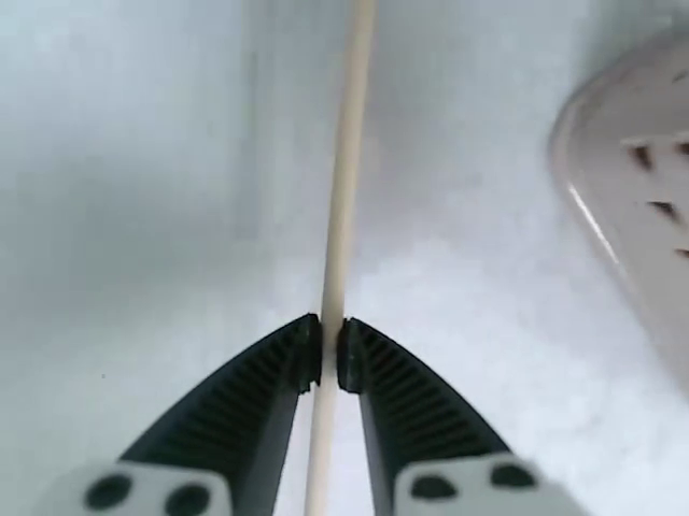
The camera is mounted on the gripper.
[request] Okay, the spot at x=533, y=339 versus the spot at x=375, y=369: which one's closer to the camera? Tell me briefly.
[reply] The spot at x=375, y=369.
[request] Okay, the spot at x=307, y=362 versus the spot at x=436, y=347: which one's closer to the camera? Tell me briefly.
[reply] The spot at x=307, y=362.
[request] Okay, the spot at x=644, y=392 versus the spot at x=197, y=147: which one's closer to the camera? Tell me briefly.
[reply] The spot at x=197, y=147.
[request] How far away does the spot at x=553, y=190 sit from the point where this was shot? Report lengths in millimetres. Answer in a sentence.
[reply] I'd say 165 millimeters.
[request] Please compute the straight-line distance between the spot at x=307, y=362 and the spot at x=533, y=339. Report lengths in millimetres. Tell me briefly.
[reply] About 92 millimeters, straight-line.
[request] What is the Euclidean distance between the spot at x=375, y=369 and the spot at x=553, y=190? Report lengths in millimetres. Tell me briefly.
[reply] Roughly 96 millimeters in a straight line.
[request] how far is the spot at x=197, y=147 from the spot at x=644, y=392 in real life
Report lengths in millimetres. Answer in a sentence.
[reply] My estimate is 181 millimeters.
